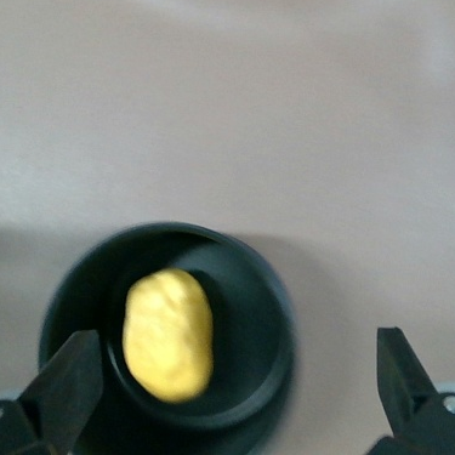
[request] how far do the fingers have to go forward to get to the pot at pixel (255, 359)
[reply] 18.8 cm
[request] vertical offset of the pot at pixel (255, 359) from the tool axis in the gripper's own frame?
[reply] 11.4 cm down
